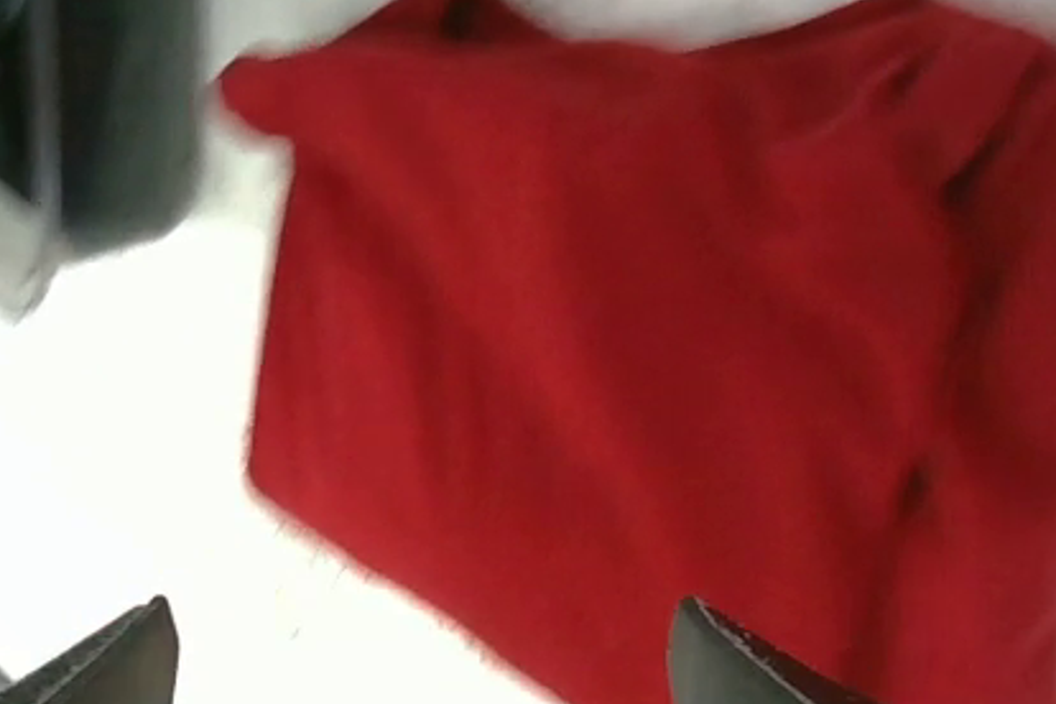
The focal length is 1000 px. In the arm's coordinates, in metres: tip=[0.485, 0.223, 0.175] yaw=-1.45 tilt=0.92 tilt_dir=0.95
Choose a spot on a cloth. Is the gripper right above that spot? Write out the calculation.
Cloth: pixel (646, 327)
Going straight down, the gripper lands at: (806, 456)
Gap right in the image ~ -0.036 m
Gap up in the image ~ 0.030 m
Image right, in the arm's axes = (cos(yaw), sin(yaw)) = (cos(-1.45), sin(-1.45)) = (0.121, -0.993)
Image up, in the arm's axes = (-sin(yaw), cos(yaw)) = (0.993, 0.121)
Move = gap right * image right + gap up * image up = -0.036 * (0.121, -0.993) + 0.030 * (0.993, 0.121) = (0.025, 0.039) m
Target = tip + move = (0.485, 0.223) + (0.025, 0.039) = (0.510, 0.262) m
Distance to move = sqrt(0.025**2 + 0.039**2) = 0.046 m
Lined up (within 0.02 m)? 0.046 >= 0.02, so no
